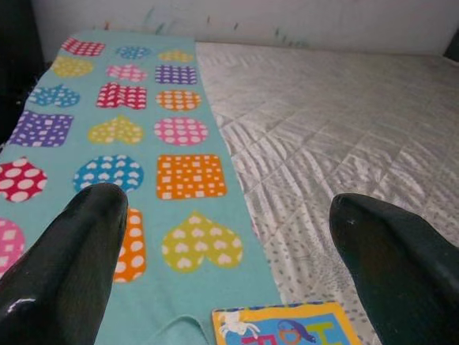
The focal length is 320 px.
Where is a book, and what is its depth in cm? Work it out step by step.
Pixel: (302, 338)
Opposite edges: (216, 337), (357, 337)
Size in pixels = 357 - 216 = 141 px
Actual size ≈ 18.4 cm
Distance from the camera = focal length · actual size / size in pixels = 320 · 18.4 / 141 = 41.8 cm
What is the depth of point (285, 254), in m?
0.52
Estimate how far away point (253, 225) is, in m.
0.56
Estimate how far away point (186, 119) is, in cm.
81.7
